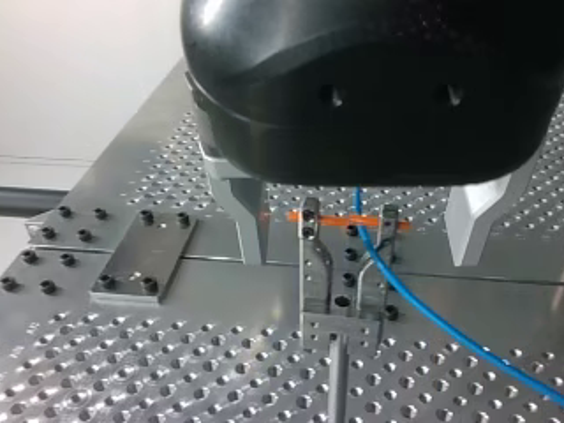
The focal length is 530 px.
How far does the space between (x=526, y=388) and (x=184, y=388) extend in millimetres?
203

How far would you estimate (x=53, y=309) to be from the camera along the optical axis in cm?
37.7

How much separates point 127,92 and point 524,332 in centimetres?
152.5

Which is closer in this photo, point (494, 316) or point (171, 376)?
point (171, 376)

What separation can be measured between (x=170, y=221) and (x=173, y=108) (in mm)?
231

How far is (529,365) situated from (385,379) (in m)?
0.092

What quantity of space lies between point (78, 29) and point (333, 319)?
5.197 ft

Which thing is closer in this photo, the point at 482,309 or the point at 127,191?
the point at 482,309

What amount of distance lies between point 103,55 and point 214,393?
1.478 meters

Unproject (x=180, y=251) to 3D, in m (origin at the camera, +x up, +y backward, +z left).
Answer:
(-0.031, -0.418, 0.078)

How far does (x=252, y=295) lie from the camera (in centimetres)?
38.1

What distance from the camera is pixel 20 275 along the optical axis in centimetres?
40.6

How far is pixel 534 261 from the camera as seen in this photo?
40.0 centimetres

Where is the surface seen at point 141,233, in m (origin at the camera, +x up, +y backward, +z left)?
(-0.018, -0.437, 0.111)

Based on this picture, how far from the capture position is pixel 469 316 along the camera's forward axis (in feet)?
1.169

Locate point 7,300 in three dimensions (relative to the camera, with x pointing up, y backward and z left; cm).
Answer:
(-6.2, -38.5, 18.9)

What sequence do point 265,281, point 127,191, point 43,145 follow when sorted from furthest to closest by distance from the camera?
point 43,145
point 127,191
point 265,281

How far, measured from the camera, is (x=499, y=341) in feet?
1.108

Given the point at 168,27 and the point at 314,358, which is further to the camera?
the point at 168,27

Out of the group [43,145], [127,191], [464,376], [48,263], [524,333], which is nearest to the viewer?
[464,376]

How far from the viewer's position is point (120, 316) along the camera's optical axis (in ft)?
1.213

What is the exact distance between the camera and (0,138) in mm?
1852

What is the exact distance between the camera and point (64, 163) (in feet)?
6.141
